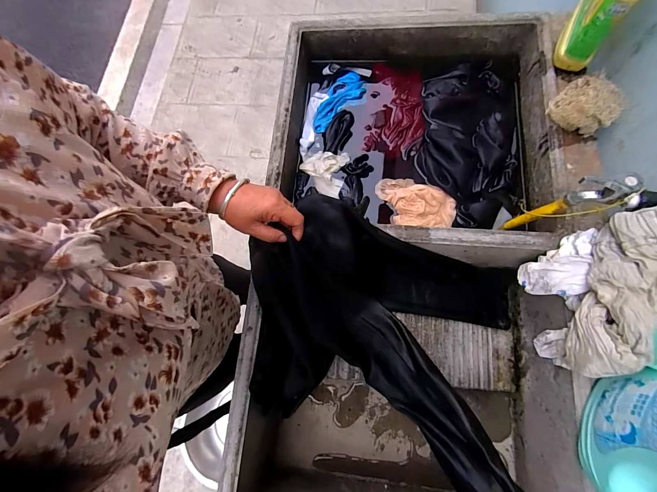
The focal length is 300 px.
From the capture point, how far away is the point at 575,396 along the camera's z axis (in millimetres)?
440

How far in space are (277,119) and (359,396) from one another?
1.942 feet

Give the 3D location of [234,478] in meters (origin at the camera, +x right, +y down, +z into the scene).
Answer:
(-0.145, 0.356, 0.466)

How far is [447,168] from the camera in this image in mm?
616

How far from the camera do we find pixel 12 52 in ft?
0.788

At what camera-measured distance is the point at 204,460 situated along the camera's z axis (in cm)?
102.0

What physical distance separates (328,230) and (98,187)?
0.333 m

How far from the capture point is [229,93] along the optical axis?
1521mm

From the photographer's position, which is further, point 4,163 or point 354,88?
point 354,88

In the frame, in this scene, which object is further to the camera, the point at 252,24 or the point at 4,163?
the point at 252,24

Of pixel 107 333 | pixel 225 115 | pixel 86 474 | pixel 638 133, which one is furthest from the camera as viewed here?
pixel 225 115

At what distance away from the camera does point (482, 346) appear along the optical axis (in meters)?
0.588

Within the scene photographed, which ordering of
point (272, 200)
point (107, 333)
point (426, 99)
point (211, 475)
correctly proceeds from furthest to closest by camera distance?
point (211, 475), point (426, 99), point (272, 200), point (107, 333)

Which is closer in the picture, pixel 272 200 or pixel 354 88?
pixel 272 200

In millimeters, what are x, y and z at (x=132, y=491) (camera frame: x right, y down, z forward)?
(-123, 155, 191)

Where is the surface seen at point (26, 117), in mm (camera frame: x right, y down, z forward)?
(-190, -81, 191)

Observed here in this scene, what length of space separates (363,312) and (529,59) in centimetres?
61.6

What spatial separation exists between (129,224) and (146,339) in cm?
9.2

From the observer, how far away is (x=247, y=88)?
1516 millimetres

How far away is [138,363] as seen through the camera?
224 millimetres

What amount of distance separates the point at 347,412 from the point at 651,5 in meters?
0.862

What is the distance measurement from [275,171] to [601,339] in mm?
562

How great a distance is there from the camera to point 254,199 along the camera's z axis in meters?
0.386
